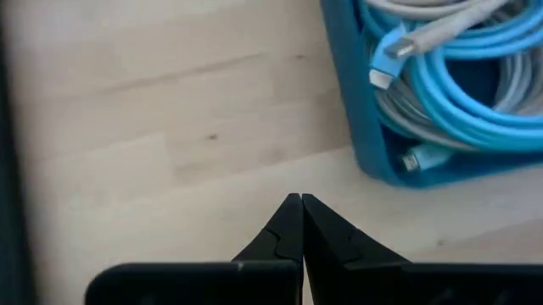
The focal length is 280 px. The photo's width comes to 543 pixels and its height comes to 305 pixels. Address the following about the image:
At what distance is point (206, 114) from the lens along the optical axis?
226mm

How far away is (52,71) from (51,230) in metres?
0.131

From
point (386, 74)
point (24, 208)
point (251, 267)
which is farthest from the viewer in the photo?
point (24, 208)

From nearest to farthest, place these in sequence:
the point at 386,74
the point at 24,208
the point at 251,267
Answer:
the point at 251,267
the point at 386,74
the point at 24,208

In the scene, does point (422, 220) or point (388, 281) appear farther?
point (422, 220)

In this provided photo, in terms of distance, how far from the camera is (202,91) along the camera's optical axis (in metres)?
0.229

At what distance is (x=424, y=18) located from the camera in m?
0.161

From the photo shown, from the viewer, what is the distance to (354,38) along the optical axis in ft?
0.565

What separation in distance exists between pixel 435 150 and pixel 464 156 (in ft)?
0.087

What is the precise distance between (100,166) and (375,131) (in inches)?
8.23

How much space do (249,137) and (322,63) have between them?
0.090 meters

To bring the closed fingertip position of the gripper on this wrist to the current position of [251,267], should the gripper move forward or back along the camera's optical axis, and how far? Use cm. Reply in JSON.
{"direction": "back", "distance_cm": 7.4}

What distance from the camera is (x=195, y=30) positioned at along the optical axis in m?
0.235

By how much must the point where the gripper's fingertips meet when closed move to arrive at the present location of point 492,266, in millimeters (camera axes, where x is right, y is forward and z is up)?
(18, -74, 5)

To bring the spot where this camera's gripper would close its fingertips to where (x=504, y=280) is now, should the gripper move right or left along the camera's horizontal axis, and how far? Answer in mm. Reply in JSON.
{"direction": "right", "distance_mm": 19}

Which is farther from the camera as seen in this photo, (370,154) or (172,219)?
(172,219)

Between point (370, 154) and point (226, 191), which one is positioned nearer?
point (370, 154)

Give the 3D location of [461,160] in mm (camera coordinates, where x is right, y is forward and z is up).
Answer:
(146, 211, -4)

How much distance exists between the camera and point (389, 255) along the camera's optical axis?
0.061m

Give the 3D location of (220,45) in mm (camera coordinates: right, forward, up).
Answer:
(-46, 234, 94)

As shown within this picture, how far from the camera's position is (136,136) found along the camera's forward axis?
223mm

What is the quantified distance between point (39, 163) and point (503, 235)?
37.7 cm

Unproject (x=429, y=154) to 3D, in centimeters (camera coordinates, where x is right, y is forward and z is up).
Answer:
(11.8, 20.6, 0.0)

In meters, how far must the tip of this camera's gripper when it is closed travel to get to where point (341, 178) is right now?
0.121

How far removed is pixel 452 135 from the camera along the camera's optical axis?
178mm

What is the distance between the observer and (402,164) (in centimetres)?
21.0

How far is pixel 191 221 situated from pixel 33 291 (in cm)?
12.2
